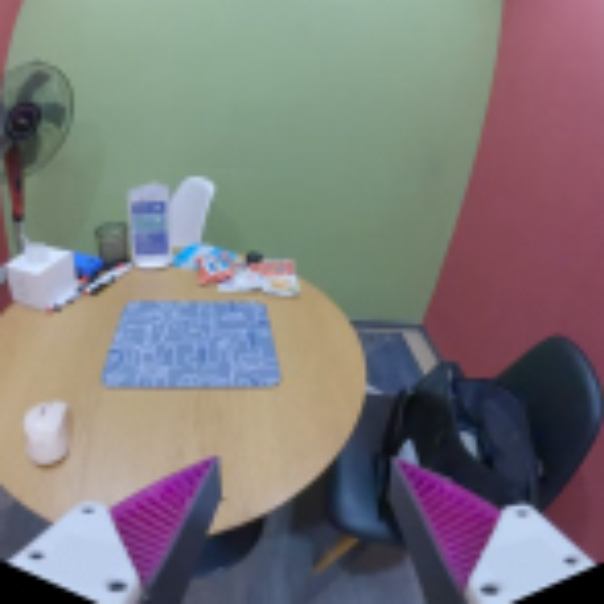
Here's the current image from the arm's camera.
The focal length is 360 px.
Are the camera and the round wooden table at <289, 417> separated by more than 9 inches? Yep.
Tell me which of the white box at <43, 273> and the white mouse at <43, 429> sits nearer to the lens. The white mouse.
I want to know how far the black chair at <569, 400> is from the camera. ~24.4 inches.
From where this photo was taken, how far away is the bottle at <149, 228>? ~31.6 inches.
